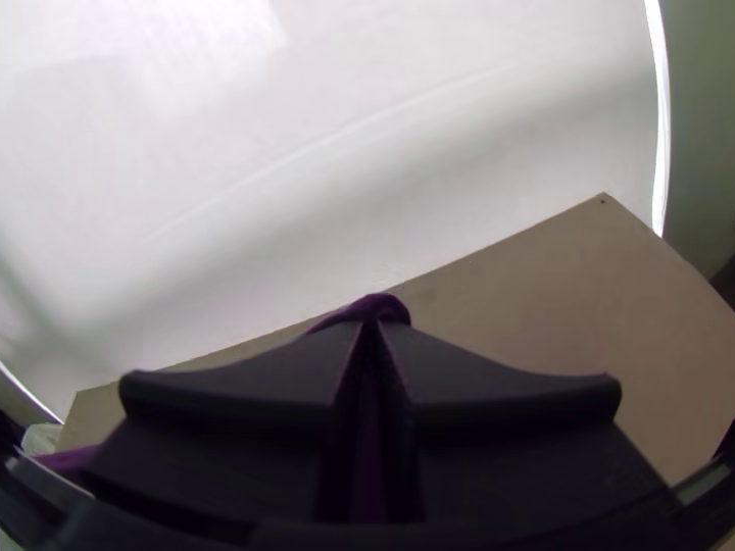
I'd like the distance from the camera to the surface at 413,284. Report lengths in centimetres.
47.8 cm
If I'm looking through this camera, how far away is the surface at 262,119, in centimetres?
38.7 cm
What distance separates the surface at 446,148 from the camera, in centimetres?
44.3 cm
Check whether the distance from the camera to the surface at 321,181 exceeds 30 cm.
yes
